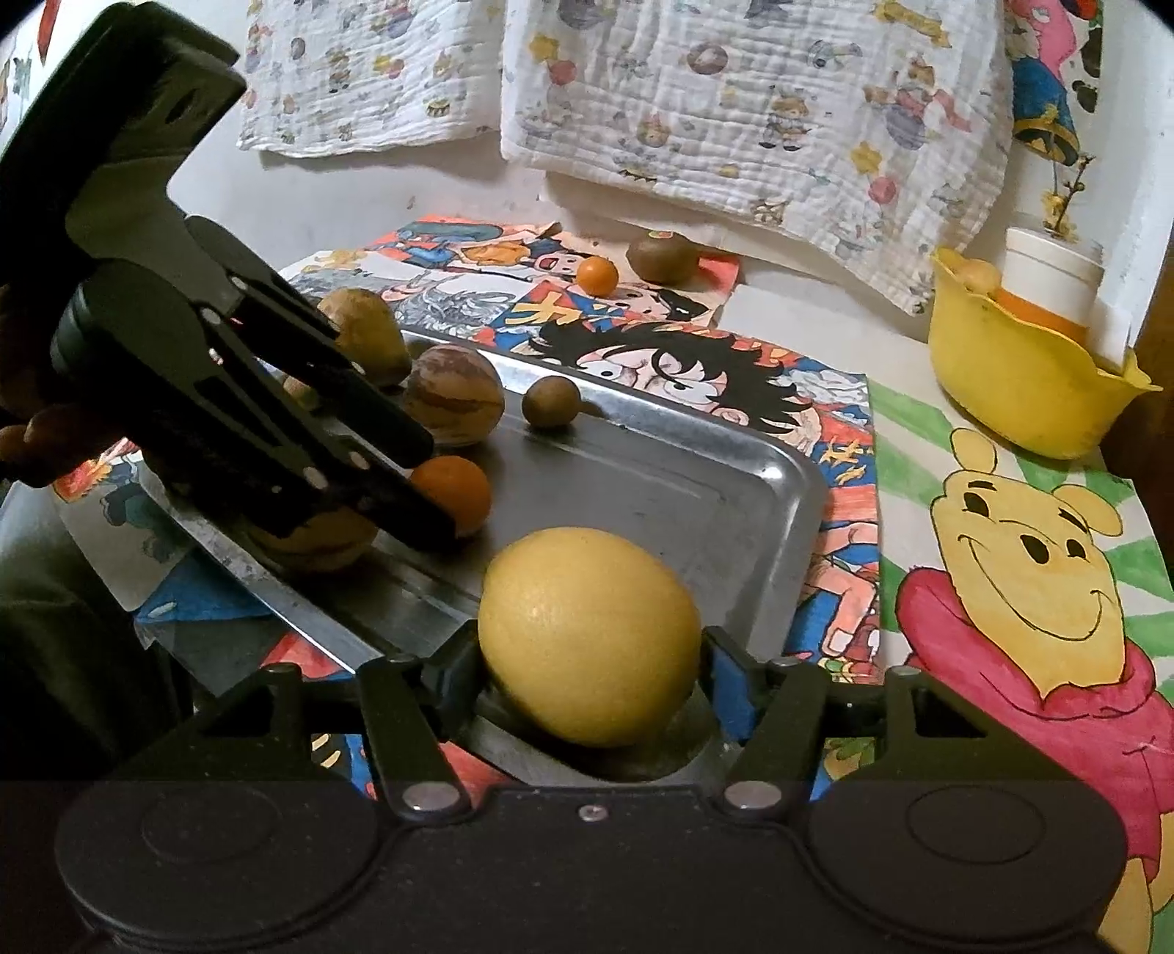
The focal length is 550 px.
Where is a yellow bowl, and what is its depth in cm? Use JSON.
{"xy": [1017, 376], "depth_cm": 27.3}
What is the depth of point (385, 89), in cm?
48.2
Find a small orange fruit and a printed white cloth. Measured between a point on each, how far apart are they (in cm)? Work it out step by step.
Small orange fruit: pixel (450, 481), depth ≈ 19.9 cm
Printed white cloth: pixel (853, 127), depth ≈ 34.1 cm
Difference in the image plane ≈ 41.0 cm
Depth difference = 34.1 - 19.9 = 14.2 cm
Total distance = √(difference in the image plane² + depth difference²) = √(41.0² + 14.2²) = 43.4 cm
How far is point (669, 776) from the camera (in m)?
0.129
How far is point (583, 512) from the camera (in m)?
0.232
